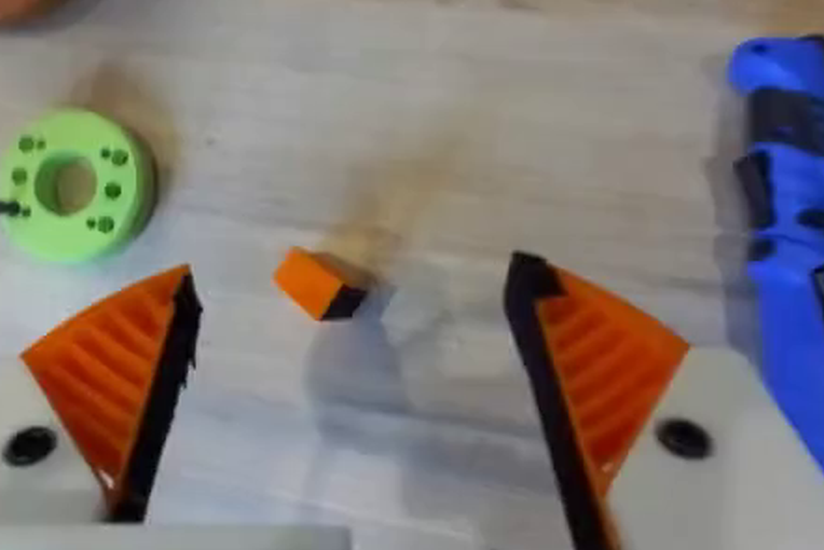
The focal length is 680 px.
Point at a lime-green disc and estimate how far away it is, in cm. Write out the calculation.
Location: (71, 140)
Endpoints: (29, 253), (119, 127)
Span in the image = sqrt((119 - 29)**2 + (253 - 127)**2) = 155 px
Real span ~ 8.6 cm
Distance from the camera = focal length * real span / span in the image = 680 * 8.6 / 155 = 37.7 cm
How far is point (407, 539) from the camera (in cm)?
35.1
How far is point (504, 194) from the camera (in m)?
0.361
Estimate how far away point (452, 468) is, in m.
0.350
